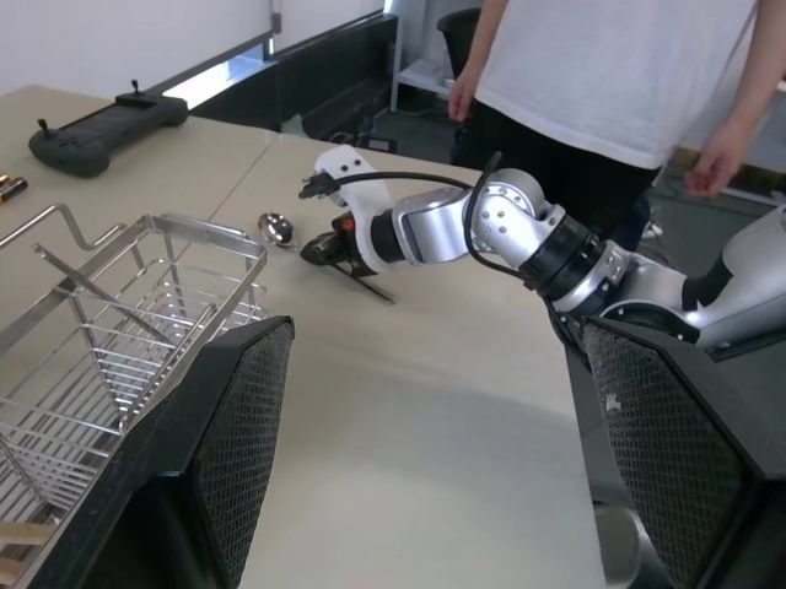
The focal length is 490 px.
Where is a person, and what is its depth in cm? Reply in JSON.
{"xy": [613, 74], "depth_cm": 81.0}
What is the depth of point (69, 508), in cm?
28.2
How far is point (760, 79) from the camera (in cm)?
78.0
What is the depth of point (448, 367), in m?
0.420
